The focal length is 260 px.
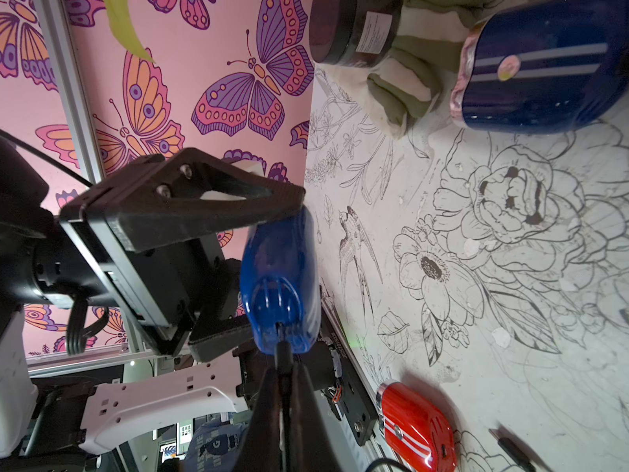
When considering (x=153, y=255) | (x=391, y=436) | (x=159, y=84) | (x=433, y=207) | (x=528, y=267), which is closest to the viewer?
(x=153, y=255)

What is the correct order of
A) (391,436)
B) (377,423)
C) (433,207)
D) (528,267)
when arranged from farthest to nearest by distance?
(377,423)
(391,436)
(433,207)
(528,267)

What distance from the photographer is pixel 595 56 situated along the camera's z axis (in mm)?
118

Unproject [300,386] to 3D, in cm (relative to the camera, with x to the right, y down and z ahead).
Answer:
(-0.5, 4.3, 8.2)

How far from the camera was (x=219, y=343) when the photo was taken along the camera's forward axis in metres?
0.148

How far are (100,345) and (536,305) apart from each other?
2.812 feet

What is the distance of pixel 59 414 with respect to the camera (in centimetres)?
28.7

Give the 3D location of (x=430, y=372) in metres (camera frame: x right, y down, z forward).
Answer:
(0.102, 0.113, 0.253)

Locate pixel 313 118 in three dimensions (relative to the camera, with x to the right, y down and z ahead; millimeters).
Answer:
(-4, -188, 455)

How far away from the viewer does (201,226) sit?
0.108 metres

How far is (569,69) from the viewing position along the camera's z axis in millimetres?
124

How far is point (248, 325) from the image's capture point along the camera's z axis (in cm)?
14.6

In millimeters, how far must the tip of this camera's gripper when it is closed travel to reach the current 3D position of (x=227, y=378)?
300

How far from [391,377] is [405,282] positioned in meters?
0.110

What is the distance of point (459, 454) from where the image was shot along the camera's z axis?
233mm

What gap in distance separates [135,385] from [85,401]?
0.056m

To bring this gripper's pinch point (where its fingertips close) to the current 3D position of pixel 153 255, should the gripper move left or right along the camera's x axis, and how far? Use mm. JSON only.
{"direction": "left", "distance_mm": 69}

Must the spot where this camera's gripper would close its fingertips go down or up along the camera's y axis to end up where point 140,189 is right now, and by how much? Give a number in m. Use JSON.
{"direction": "up", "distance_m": 0.068}

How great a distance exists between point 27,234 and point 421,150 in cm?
28.4

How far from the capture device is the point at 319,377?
39.9cm

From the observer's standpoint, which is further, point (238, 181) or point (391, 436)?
point (391, 436)

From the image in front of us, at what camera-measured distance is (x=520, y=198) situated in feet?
0.574

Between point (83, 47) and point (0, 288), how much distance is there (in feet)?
1.427

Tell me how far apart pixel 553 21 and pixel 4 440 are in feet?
1.657

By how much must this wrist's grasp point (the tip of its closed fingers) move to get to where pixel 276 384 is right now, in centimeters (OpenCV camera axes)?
(-0.1, -0.5, -1.2)

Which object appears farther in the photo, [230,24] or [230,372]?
[230,24]

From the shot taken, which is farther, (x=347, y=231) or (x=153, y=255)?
(x=347, y=231)
